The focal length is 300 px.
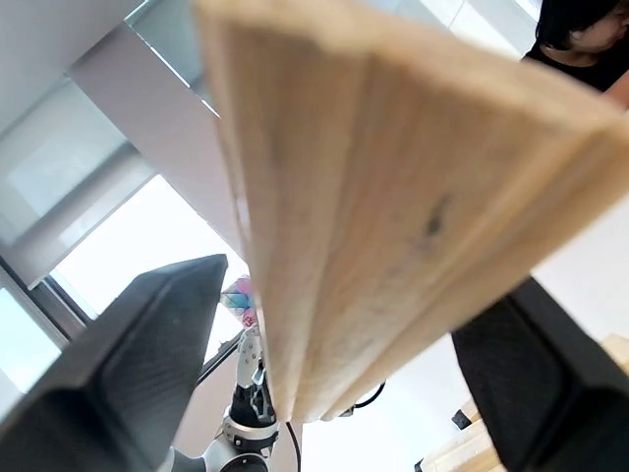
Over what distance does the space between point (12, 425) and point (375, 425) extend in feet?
1.680

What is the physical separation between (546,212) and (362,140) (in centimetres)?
4.3

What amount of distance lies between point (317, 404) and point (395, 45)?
121 mm

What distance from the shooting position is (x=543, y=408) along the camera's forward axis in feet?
0.166

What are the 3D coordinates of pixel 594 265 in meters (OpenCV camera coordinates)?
(0.355, 0.021, 0.383)

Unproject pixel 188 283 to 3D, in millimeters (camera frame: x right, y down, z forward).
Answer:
(-34, 9, 77)

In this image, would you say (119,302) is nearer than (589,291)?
Yes

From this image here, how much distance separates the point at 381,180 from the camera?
4.9 cm

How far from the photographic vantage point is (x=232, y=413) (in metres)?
0.400

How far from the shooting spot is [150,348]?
63 millimetres

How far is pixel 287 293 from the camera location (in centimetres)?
6.8

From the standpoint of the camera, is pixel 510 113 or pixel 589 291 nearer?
pixel 510 113

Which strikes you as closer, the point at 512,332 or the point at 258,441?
the point at 512,332

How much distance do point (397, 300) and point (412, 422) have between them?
43.1 centimetres

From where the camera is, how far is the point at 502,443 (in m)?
0.062

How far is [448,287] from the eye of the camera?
60 mm

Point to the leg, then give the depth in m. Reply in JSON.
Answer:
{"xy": [392, 198], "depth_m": 0.049}

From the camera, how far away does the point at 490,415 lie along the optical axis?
67 millimetres
